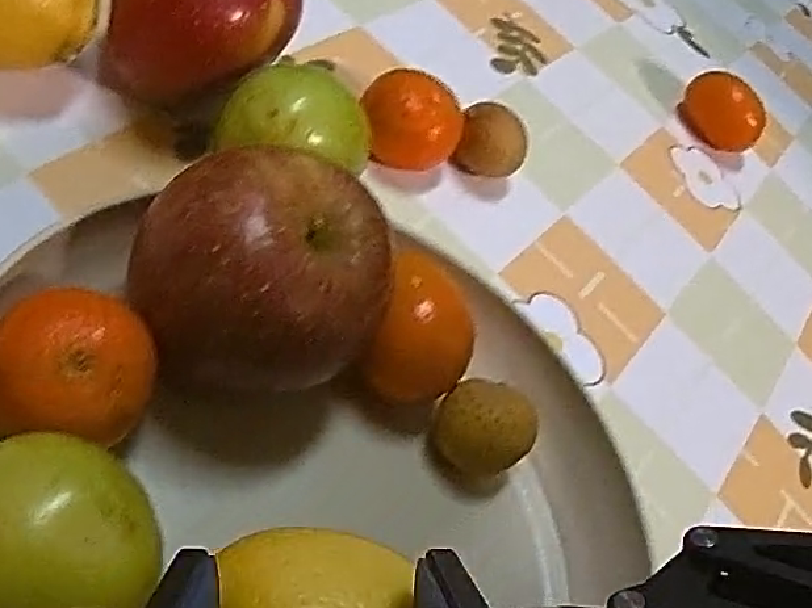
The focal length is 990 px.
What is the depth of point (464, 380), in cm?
29.0
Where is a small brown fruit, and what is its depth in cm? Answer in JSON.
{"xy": [496, 139], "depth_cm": 34.2}
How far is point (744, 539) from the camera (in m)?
0.21
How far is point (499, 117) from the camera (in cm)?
34.4
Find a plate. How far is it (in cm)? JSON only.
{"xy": [225, 472], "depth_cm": 24.7}
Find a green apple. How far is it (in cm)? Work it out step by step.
Pixel: (283, 104)
Edge pixels: (226, 99), (366, 123)
Span in the image = sqrt((366 - 226)**2 + (123 - 99)**2) = 142 px
Real span ~ 4.2 cm
Depth = focal length * real span / span in the image = 990 * 4.2 / 142 = 29.3 cm
